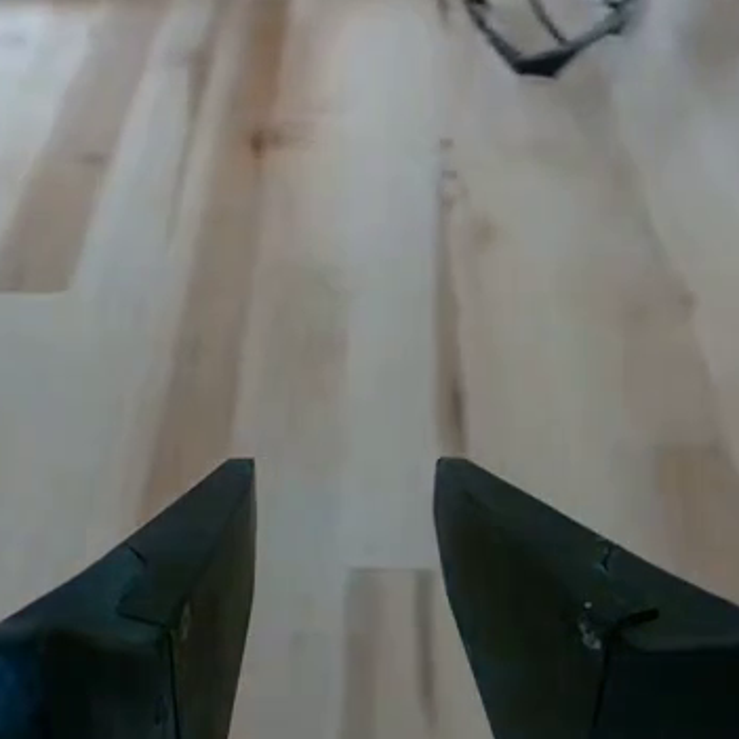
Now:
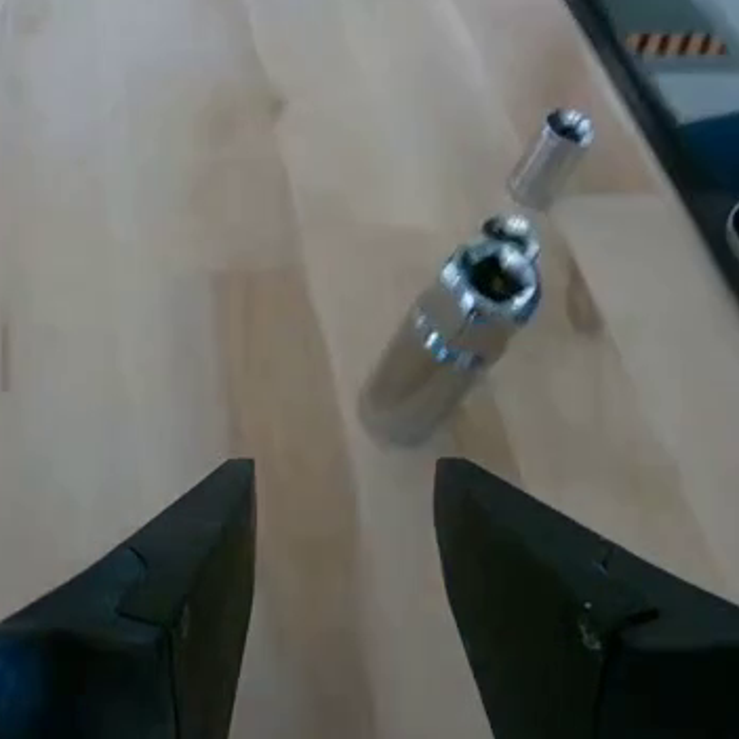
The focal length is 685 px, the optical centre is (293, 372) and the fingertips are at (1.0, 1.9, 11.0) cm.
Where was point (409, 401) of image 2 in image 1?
out of view
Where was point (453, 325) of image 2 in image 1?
out of view
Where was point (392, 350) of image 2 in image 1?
out of view
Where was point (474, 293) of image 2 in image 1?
out of view
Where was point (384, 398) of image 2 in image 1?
out of view
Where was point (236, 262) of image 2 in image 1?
[664, 436]
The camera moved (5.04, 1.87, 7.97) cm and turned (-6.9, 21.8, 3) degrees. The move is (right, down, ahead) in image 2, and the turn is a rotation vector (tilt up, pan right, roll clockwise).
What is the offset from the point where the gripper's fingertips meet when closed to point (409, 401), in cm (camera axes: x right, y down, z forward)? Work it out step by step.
Same point in image 1: out of view, so can't triangulate
Depth ≈ 15.7 cm
Right of the camera = (x - centre x) * depth / focal length = (409 - 293) * 15.7 / 685 = 2.7 cm
Down from the camera = (y - centre y) * depth / focal length = (401 - 372) * 15.7 / 685 = 0.7 cm
Offset = (right, down, depth) - fingertips = (2.7, 0.7, 15.7) - (1.0, 1.9, 11.0) = (1.7, -1.2, 4.7) cm
Between the fingers? no
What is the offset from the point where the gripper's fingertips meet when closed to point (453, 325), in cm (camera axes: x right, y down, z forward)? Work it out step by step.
Same point in image 1: out of view, so can't triangulate
Depth ≈ 13.1 cm
Right of the camera = (x - centre x) * depth / focal length = (453 - 293) * 13.1 / 685 = 3.1 cm
Down from the camera = (y - centre y) * depth / focal length = (325 - 372) * 13.1 / 685 = -0.9 cm
Offset = (right, down, depth) - fingertips = (3.1, -0.9, 13.1) - (1.0, 1.9, 11.0) = (2.1, -2.8, 2.1) cm
Between the fingers? no
